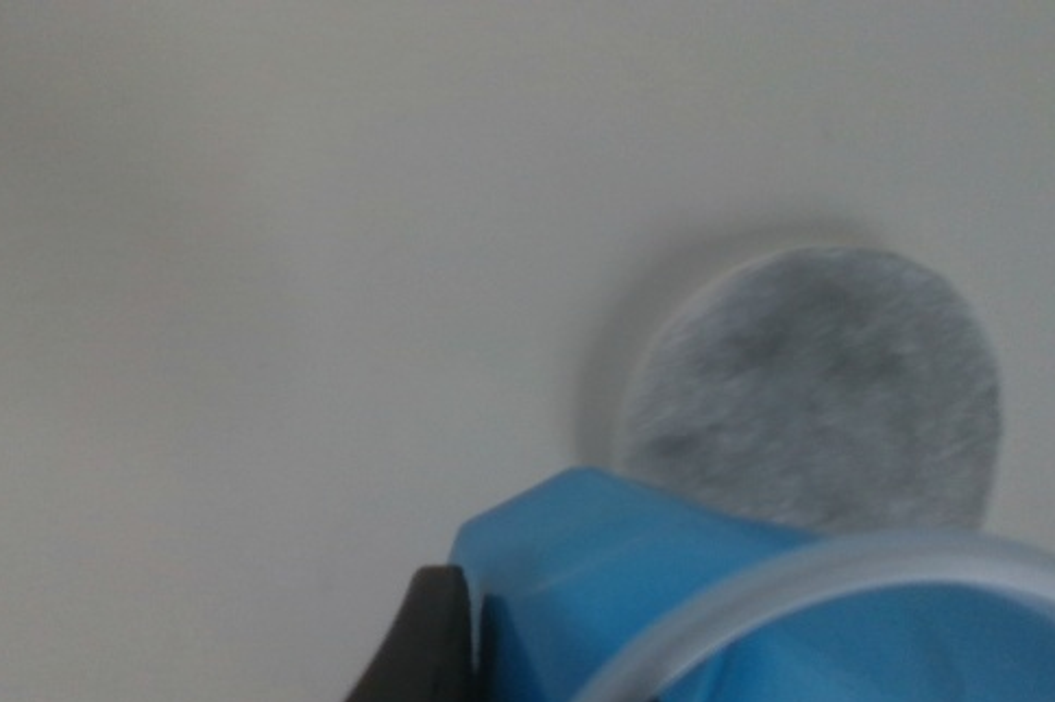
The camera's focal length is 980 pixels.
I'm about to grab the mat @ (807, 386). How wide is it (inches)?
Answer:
Around 3 in across.
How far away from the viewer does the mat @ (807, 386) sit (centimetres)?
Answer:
Depth: 21 cm.
